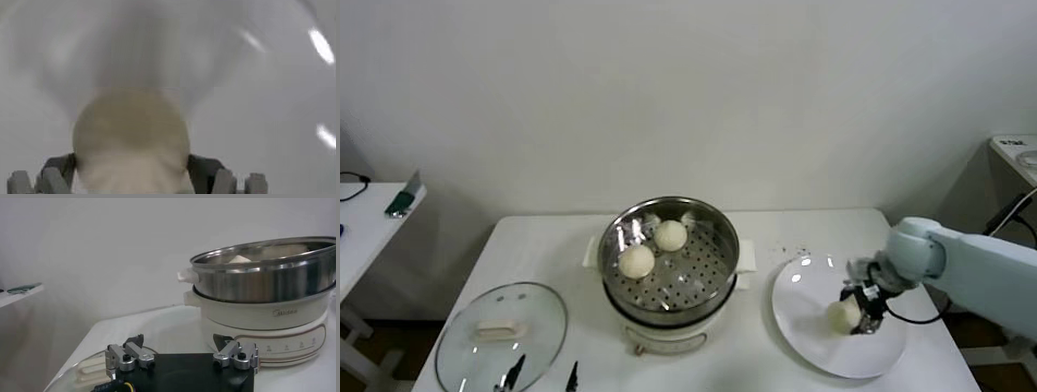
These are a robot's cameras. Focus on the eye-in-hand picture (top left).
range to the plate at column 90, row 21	0.26 m.
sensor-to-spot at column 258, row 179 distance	0.18 m.
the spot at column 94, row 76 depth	0.27 m.
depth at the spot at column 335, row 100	0.32 m.
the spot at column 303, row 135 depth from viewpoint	0.32 m.
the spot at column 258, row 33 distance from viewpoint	0.30 m.
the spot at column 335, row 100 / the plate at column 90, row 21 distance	0.22 m.
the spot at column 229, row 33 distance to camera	0.29 m.
